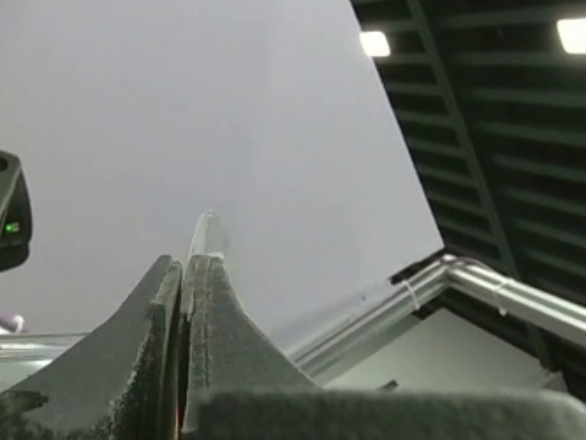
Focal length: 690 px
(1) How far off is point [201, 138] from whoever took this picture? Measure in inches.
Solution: approx. 34.6 inches
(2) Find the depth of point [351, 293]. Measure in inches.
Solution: approx. 40.0 inches
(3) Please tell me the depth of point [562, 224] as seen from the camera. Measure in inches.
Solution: approx. 137.3 inches
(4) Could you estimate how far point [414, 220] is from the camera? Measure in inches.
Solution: approx. 40.7 inches
